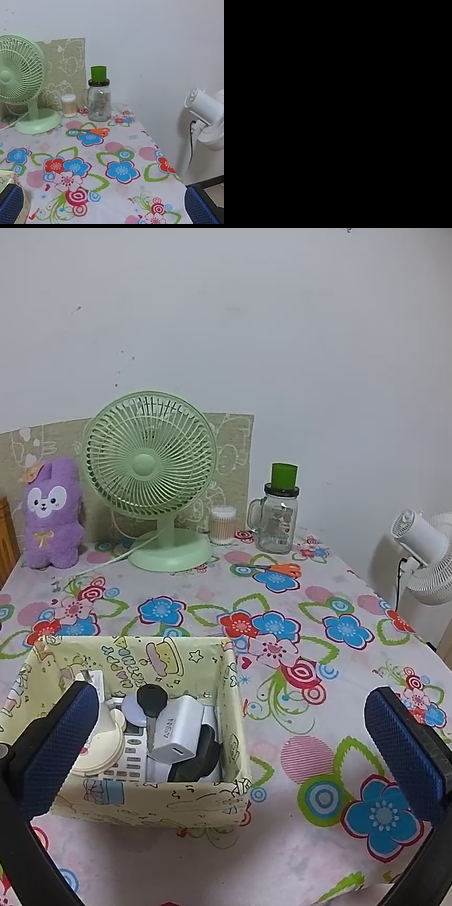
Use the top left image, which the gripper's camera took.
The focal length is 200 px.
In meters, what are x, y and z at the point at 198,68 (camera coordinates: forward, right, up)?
(0.845, 0.407, 0.210)

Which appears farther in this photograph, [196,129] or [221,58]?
[221,58]

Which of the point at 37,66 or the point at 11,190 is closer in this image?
the point at 11,190

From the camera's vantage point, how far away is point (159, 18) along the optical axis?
0.72m

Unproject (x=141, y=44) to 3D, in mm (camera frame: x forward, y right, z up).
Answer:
(749, 120, 275)

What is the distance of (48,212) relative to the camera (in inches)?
12.86

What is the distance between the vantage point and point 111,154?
50.7cm

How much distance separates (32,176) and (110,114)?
35.9 cm

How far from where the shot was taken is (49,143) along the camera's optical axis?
55.6 cm

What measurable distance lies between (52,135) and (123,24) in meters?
0.49

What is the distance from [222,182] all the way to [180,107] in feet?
2.86

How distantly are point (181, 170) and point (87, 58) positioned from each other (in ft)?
2.77

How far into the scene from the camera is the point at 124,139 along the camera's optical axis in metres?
0.57

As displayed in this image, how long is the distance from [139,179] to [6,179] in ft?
0.93

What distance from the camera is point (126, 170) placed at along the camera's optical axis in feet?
1.48

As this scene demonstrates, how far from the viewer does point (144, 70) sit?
799 mm

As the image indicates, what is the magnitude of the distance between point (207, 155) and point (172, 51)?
2.313ft

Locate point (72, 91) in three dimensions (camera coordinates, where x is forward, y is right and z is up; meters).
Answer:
(0.769, -0.156, 0.082)

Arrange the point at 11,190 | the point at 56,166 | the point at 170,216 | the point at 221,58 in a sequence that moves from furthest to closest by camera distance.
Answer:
1. the point at 221,58
2. the point at 56,166
3. the point at 170,216
4. the point at 11,190

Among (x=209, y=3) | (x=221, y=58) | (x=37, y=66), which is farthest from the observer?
(x=221, y=58)

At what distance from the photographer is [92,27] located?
68.4cm

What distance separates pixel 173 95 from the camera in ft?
2.87
